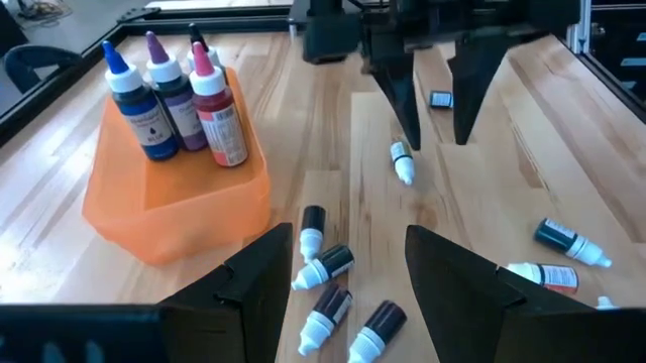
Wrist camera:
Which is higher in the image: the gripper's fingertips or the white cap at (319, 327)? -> The gripper's fingertips
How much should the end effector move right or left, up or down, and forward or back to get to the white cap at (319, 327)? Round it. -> Left by 1 inch, down by 4 inches, forward by 3 inches
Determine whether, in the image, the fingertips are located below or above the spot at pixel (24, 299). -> Above
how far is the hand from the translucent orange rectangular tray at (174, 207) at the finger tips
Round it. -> 6 inches
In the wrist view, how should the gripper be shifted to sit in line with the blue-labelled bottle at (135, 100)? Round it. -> Left by 7 inches, up by 1 inch
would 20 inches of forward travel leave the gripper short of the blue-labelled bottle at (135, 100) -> Nope
